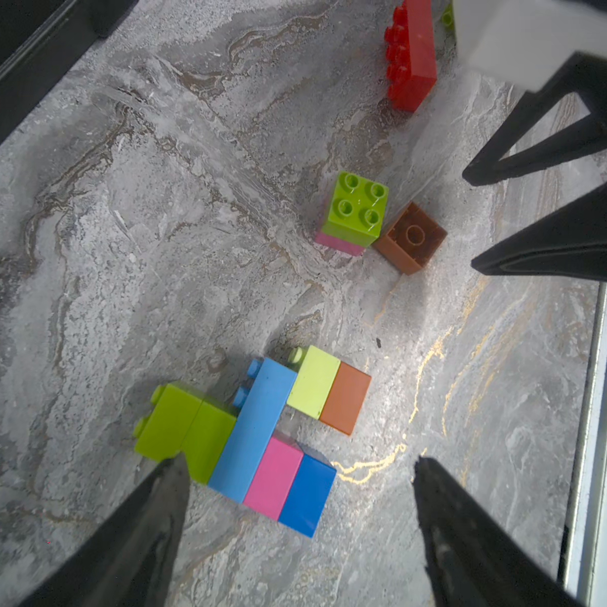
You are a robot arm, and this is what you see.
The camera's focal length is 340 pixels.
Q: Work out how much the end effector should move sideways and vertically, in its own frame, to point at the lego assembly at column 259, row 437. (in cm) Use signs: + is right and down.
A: (-2.1, 5.0)
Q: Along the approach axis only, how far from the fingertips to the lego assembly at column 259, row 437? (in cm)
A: 5.7
